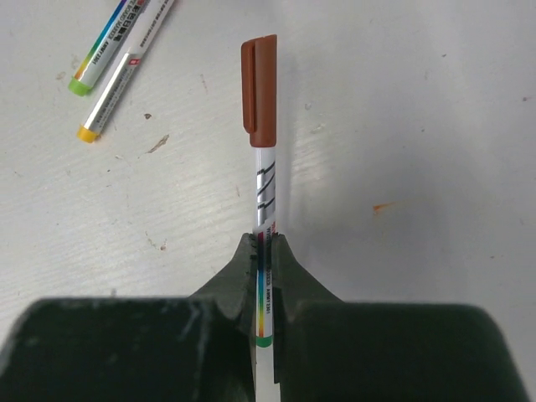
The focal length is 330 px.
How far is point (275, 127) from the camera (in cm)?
13.0
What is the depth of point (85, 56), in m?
0.180
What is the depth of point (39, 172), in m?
0.194
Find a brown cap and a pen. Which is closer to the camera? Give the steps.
Brown cap: at (260, 52), depth ≈ 11.7 cm
Pen: at (147, 24), depth ≈ 16.4 cm
Depths: 11.7 < 16.4
Answer: brown cap
